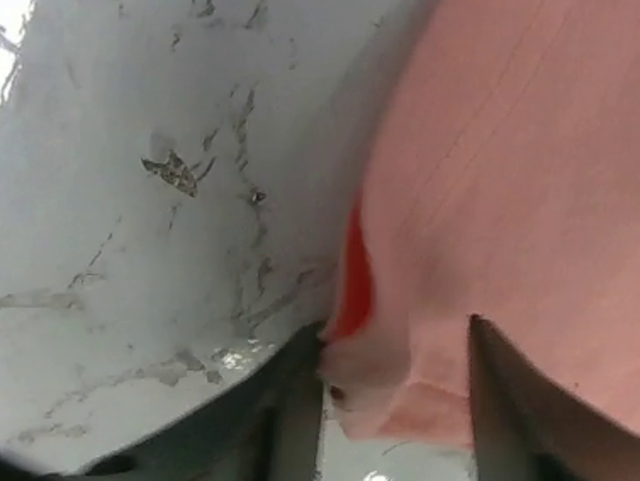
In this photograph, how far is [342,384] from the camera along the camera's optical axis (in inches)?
6.06

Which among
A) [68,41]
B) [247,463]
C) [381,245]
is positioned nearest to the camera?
[247,463]

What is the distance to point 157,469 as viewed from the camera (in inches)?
2.86

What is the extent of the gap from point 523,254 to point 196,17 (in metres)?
0.086

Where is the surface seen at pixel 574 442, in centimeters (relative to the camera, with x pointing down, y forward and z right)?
(2.4, 7.7, 3.1)

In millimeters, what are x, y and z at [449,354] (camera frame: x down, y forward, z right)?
(28, 159, 31)

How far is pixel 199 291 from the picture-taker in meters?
0.142

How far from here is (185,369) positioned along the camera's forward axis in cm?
15.0

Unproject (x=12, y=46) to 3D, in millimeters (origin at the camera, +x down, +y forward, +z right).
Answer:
(-32, 115, -50)

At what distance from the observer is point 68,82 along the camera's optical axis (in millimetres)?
119

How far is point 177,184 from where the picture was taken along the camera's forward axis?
0.429 ft

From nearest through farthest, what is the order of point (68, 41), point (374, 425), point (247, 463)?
point (247, 463)
point (68, 41)
point (374, 425)

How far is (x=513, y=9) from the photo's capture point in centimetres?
12.6

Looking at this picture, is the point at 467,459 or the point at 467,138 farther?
the point at 467,459

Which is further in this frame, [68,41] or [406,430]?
[406,430]

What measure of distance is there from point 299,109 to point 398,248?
3.7 cm

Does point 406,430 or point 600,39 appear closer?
point 600,39

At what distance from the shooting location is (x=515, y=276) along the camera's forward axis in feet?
0.501

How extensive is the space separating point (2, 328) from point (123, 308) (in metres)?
0.023

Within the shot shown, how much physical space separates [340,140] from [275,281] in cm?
3.3

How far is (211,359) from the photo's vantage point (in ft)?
0.492

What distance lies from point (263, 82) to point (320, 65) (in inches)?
0.43

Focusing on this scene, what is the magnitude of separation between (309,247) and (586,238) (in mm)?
66
